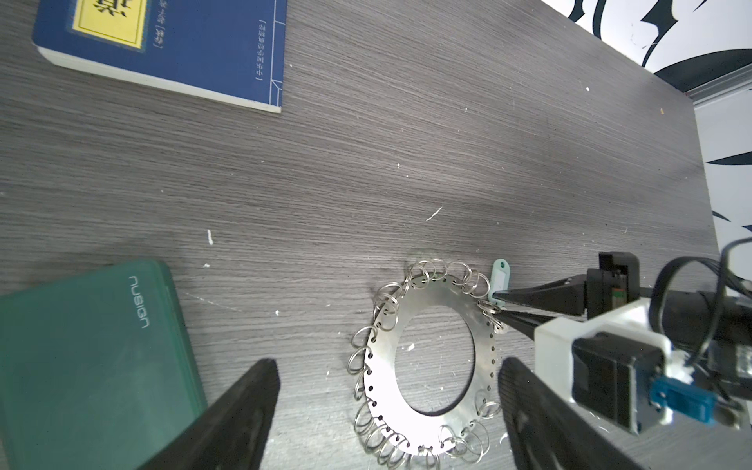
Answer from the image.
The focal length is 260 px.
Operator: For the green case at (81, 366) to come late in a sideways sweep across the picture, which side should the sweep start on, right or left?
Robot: Right.
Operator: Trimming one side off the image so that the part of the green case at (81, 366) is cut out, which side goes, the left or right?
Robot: Left.
